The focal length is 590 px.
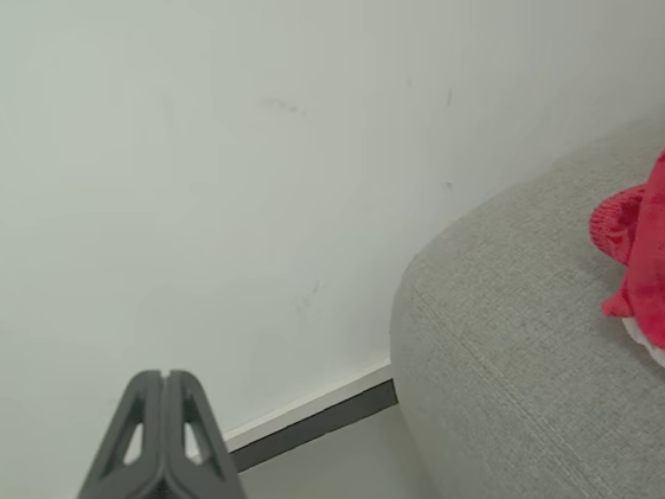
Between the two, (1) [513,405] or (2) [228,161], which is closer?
(1) [513,405]

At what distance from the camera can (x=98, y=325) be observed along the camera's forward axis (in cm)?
66.4

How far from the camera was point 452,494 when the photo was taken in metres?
0.401

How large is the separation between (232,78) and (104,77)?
0.128m

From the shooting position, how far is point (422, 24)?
2.121ft

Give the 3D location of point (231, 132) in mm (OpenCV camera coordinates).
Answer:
(-107, -124, 631)

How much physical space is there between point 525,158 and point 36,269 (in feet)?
1.838

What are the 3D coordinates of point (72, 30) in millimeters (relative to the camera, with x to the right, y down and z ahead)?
(-248, -215, 555)

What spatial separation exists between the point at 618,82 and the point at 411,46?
0.227 metres

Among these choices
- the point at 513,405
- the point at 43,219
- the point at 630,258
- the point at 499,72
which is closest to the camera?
the point at 630,258

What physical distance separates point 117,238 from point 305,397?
1.078 ft

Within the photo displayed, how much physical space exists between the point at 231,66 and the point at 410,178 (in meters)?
0.231

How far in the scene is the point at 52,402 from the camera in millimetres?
682

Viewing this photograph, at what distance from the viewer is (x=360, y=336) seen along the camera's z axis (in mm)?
763

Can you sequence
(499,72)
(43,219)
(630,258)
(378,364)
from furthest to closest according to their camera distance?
(378,364)
(499,72)
(43,219)
(630,258)

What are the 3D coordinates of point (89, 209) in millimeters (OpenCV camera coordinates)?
(-265, -50, 615)

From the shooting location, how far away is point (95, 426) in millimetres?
712

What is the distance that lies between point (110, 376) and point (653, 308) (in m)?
0.596

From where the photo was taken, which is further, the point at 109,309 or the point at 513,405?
the point at 109,309

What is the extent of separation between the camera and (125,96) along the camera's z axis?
1.931 feet

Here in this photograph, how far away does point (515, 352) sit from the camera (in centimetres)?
33.8

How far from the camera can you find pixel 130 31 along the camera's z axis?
57.1 centimetres

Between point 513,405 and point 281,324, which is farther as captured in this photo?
point 281,324
